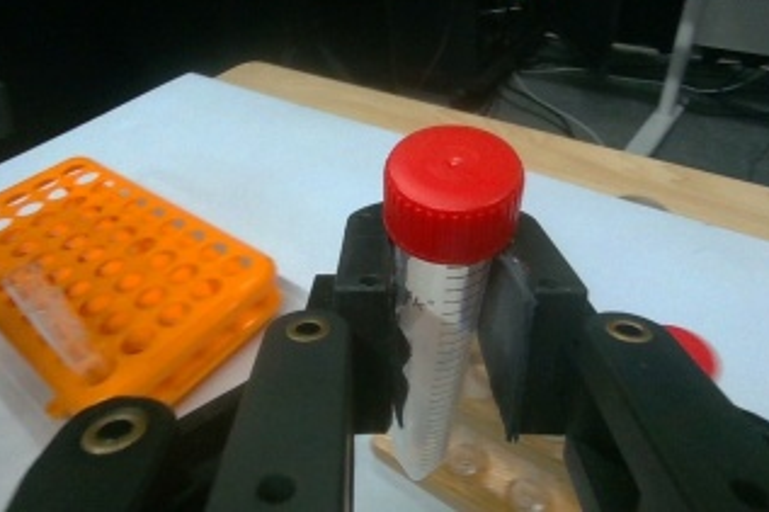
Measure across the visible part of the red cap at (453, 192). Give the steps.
Physical span ~ 1.9 cm
Opposite edges: (453, 127), (453, 263)
Span in pixels = 263 - 127 = 136 px
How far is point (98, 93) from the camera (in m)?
1.20
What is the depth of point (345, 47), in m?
1.73
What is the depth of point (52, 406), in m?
0.28
